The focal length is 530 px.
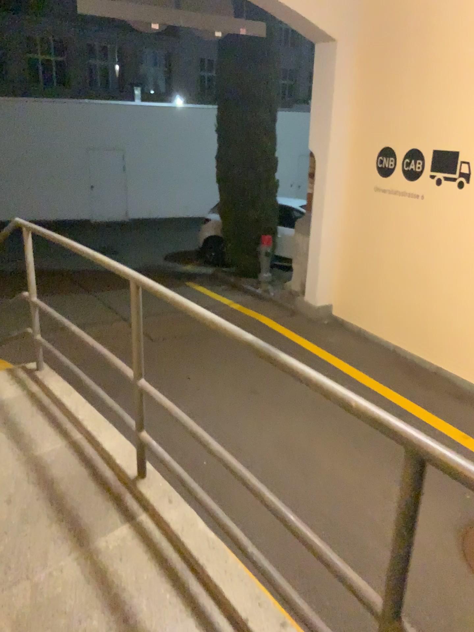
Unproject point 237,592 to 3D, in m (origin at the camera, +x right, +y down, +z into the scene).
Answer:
(0.00, 0.95, 1.77)

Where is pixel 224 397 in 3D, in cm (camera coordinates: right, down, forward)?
(-11, 82, 492)

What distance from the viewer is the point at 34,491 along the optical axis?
2230mm

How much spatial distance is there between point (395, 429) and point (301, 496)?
2.80m

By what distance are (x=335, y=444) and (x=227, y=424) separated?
94cm

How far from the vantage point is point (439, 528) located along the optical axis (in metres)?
3.49

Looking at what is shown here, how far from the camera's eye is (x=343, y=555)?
3041 millimetres

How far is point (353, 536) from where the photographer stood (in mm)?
3232

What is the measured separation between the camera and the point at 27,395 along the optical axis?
3.02 m

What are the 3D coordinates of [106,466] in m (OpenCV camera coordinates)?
(-0.59, 0.71, 2.40)

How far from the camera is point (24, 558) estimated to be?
1896 mm

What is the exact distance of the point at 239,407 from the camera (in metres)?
4.76

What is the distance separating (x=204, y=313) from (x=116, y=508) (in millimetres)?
1049

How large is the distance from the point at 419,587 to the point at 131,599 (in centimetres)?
200

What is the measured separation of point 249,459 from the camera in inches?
160

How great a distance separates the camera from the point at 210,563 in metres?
1.90

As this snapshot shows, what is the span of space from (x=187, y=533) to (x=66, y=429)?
3.17ft
